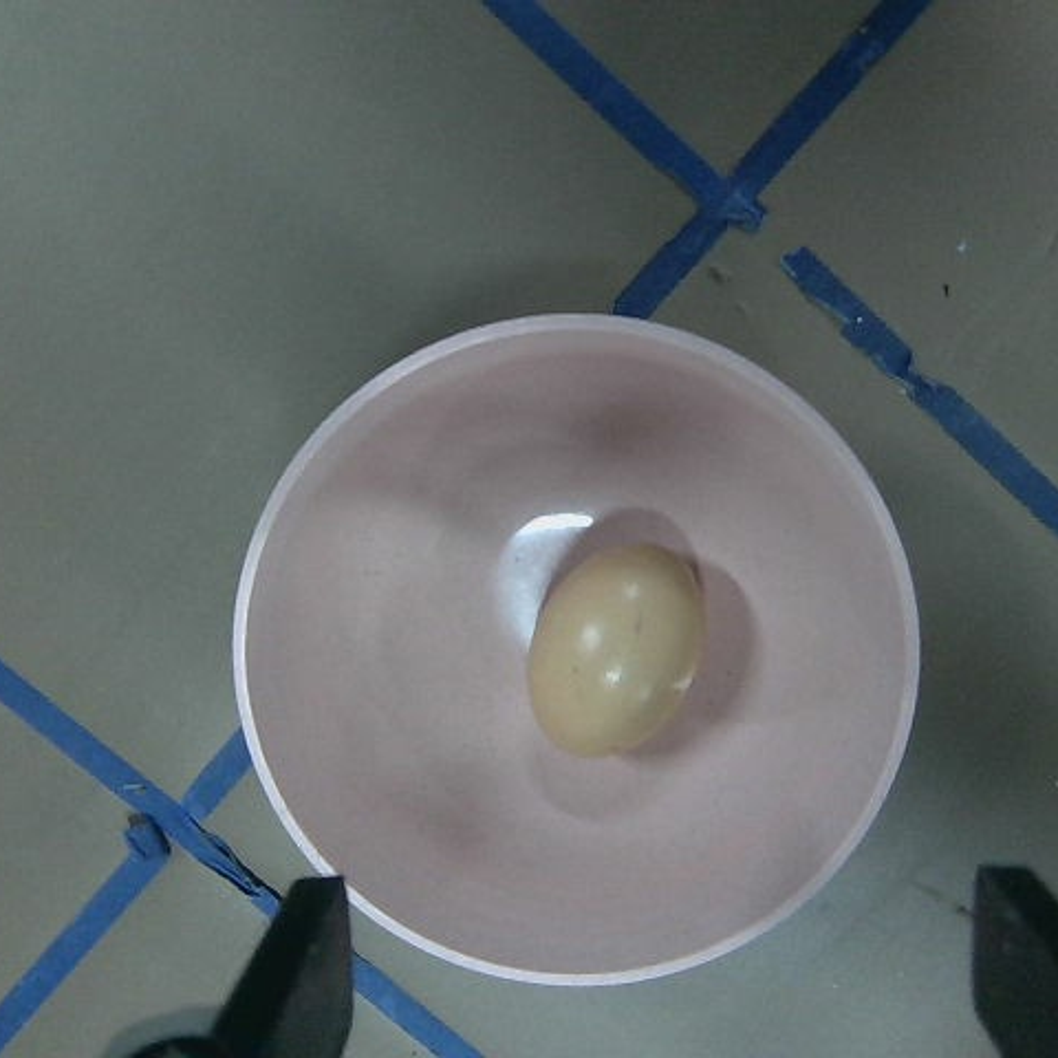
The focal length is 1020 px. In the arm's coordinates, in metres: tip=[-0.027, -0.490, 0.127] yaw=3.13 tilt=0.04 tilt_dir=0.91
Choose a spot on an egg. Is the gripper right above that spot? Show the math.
Egg: at (616, 649)
Going straight down, the gripper lands at: (635, 715)
Offset right in the picture ≈ -0.004 m
Offset up in the picture ≈ 0.017 m
Picture right, in the arm's axes = (cos(yaw), sin(yaw)) = (cos(3.13), sin(3.13)) = (-1.000, 0.012)
Picture up, in the arm's axes = (-sin(yaw), cos(yaw)) = (-0.012, -1.000)
Move = offset right · picture right + offset up · picture up = -0.004 · (-1.000, 0.012) + 0.017 · (-0.012, -1.000) = (0.004, -0.017) m
New position = tip + move = (-0.027, -0.490) + (0.004, -0.017) = (-0.023, -0.507) m
Length of the move = √(0.004² + (-0.017)²) = 0.017 m
Lined up (within 0.02 m)? 0.017 < 0.02, so yes
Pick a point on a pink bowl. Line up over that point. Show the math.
Pink bowl: at (521, 446)
Going straight down, the gripper lands at: (635, 715)
Offset right in the picture ≈ -0.029 m
Offset up in the picture ≈ 0.065 m
Picture right, in the arm's axes = (cos(yaw), sin(yaw)) = (cos(3.13), sin(3.13)) = (-1.000, 0.012)
Picture up, in the arm's axes = (-sin(yaw), cos(yaw)) = (-0.012, -1.000)
Move = offset right · picture right + offset up · picture up = -0.029 · (-1.000, 0.012) + 0.065 · (-0.012, -1.000) = (0.028, -0.065) m
New position = tip + move = (-0.027, -0.490) + (0.028, -0.065) = (0.001, -0.555) m
Length of the move = √(0.028² + (-0.065)²) = 0.071 m
Lined up already (within 0.02 m)? 0.071 ≥ 0.02, so no
